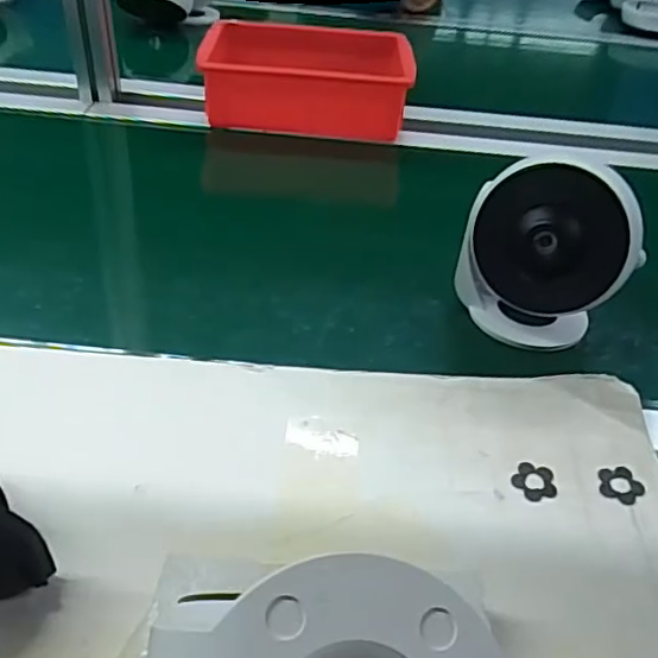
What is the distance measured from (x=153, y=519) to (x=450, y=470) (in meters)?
0.175

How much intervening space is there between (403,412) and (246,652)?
27.1 cm

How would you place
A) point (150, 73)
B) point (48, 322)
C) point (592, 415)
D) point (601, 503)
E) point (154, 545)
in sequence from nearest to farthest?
point (154, 545) < point (601, 503) < point (592, 415) < point (48, 322) < point (150, 73)

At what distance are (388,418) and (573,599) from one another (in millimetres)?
147

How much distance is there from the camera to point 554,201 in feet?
1.543

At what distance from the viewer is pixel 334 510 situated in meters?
0.379

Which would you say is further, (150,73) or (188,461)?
(150,73)

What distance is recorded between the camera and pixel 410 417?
0.436m

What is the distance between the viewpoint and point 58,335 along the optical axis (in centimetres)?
48.2

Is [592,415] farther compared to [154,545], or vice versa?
[592,415]

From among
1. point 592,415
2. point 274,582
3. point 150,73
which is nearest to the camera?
point 274,582

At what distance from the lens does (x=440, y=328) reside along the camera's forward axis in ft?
1.739

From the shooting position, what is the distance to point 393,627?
187 millimetres

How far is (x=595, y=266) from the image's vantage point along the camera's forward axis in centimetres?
46.6

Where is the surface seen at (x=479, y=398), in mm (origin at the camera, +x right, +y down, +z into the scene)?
(101, 47, 454)

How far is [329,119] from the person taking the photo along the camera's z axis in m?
0.771

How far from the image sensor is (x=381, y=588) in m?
0.190

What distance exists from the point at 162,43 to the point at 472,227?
748mm

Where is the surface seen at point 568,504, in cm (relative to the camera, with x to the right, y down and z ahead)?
(14.1, 10.3, 39.7)

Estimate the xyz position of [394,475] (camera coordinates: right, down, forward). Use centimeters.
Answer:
(3.9, 8.7, 40.2)

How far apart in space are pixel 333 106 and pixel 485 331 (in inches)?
14.43

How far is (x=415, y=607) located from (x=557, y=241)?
337 millimetres

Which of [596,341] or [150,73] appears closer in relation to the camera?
[596,341]
